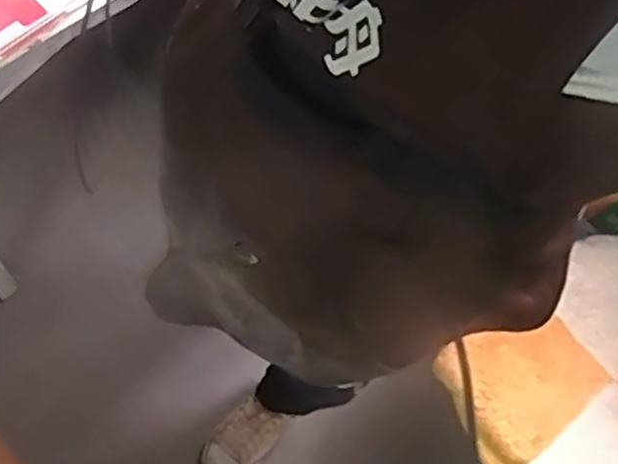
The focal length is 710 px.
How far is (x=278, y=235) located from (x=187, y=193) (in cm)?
7.6

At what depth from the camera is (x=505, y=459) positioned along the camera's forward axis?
3.545 feet

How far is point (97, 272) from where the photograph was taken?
4.763 feet

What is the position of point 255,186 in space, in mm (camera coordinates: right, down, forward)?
(-39, -31, 479)

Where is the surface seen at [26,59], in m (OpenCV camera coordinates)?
(-0.333, -0.203, 0.780)

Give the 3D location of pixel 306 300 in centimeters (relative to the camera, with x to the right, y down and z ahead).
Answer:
(-0.6, 5.3, 56.4)

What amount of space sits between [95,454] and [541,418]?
81.0 centimetres

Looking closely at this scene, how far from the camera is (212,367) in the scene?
1475 mm

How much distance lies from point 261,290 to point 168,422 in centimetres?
94.0

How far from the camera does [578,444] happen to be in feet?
3.593

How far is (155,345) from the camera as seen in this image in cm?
144.0

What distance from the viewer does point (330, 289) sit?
1.746ft

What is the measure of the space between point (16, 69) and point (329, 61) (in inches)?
22.04

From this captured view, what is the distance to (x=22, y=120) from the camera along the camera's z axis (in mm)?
1192

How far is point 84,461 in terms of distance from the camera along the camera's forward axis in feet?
4.404

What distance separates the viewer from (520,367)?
1.118 metres
